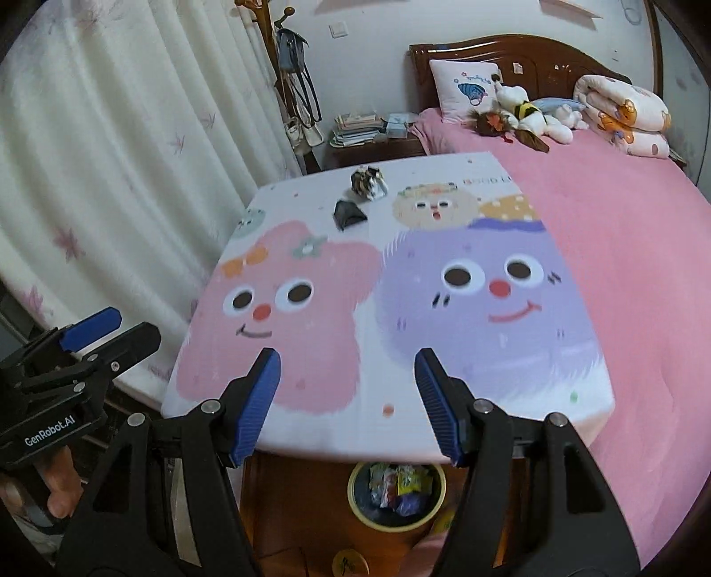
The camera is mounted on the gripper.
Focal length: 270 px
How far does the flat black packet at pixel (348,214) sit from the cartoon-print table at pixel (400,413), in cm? Around 39.6 cm.
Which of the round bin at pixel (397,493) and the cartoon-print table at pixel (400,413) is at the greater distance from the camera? The round bin.
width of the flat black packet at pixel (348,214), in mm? Around 58 mm.
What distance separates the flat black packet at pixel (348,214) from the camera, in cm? Around 55.4 cm.
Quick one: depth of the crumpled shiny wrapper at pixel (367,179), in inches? Around 22.9 in.
